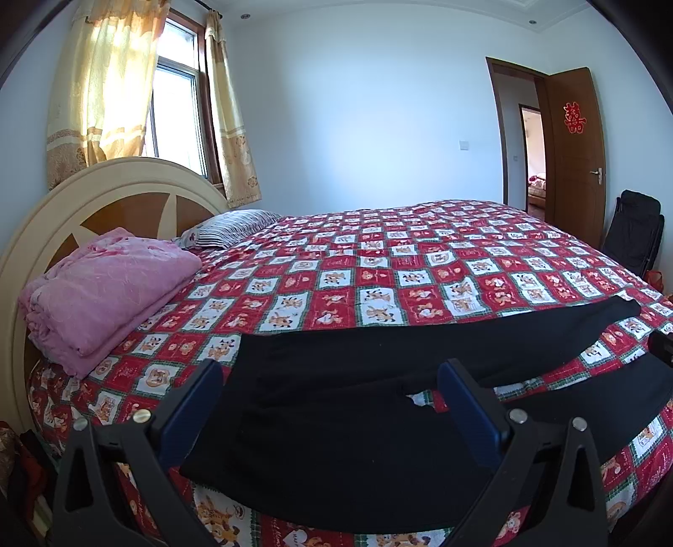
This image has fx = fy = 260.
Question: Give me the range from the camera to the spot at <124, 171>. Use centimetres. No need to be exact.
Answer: about 77 cm

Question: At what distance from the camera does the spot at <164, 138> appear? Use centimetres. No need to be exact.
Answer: about 115 cm

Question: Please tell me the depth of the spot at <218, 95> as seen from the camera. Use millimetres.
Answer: about 1388 mm

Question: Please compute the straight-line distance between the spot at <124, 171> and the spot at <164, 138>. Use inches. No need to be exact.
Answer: about 23 in

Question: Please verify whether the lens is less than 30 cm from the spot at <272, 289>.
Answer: nope

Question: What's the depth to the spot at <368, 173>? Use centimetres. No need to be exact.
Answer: about 218 cm

